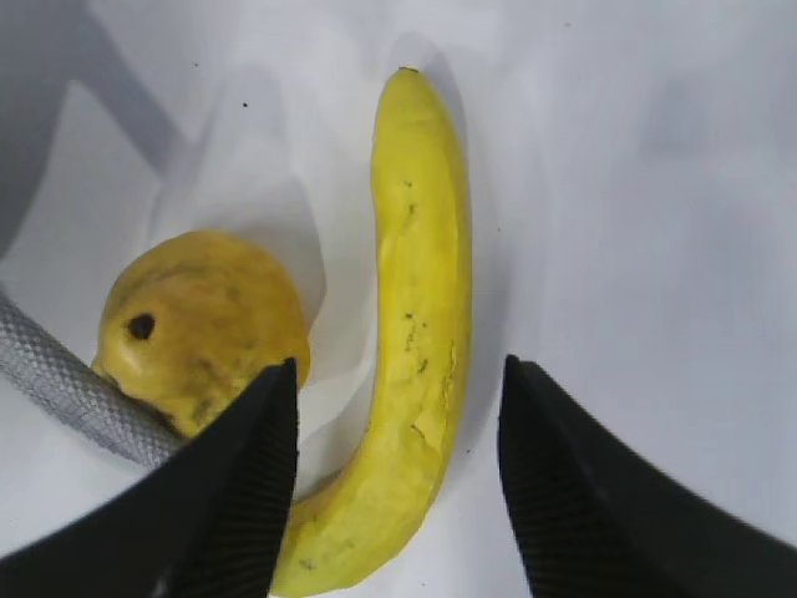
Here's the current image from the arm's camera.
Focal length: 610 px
Lining the jaws up with the banana at (353, 526) requires a translation of 1.4cm left and 9.8cm down.
In the pointing direction, the distance still to close between the jaws and the banana at (353, 526) is 6.3cm.
